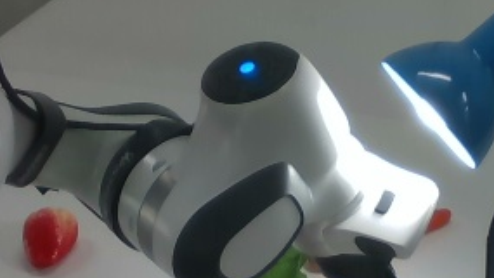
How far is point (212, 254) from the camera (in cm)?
70.9
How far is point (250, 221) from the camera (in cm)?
71.1
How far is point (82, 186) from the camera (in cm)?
77.3
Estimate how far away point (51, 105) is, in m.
0.727
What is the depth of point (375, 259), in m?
0.853
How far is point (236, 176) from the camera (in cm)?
71.4
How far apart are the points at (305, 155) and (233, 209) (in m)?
0.068
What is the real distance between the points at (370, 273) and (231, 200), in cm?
19.2
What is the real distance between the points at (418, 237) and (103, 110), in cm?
25.5
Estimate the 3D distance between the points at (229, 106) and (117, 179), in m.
0.111
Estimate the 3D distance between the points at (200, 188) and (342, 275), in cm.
19.3
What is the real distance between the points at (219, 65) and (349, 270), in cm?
21.6
